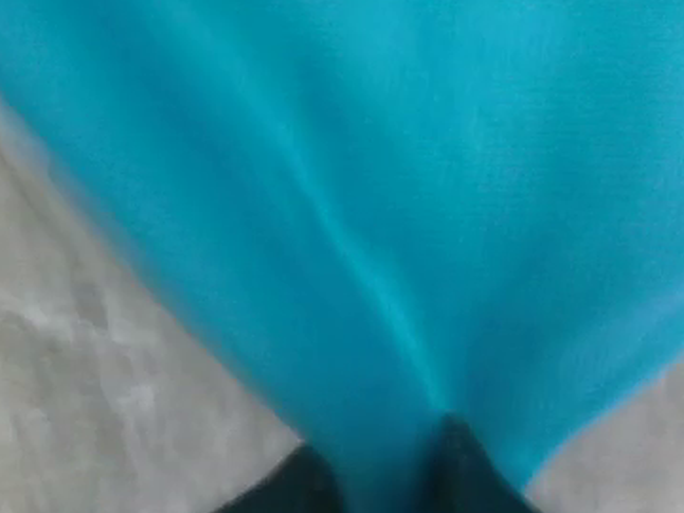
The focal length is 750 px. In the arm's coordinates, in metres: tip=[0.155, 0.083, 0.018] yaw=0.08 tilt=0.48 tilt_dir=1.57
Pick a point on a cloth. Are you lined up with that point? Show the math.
Cloth: at (480, 141)
Spot straight below the gripper: (392, 418)
Offset right in the image ≈ 0.018 m
Offset up in the image ≈ 0.056 m
Image right, in the arm's axes = (cos(yaw), sin(yaw)) = (cos(0.08), sin(0.08)) = (0.997, 0.080)
Image up, in the arm's axes = (-sin(yaw), cos(yaw)) = (-0.080, 0.997)
Move = offset right × image right + offset up × image up = 0.018 × (0.997, 0.080) + 0.056 × (-0.080, 0.997) = (0.013, 0.057) m
New position = tip + move = (0.155, 0.083) + (0.013, 0.057) = (0.168, 0.140) m
Distance to move = √(0.013² + 0.057²) = 0.058 m
Lined up (within 0.02 m)? 0.058 ≥ 0.02, so no
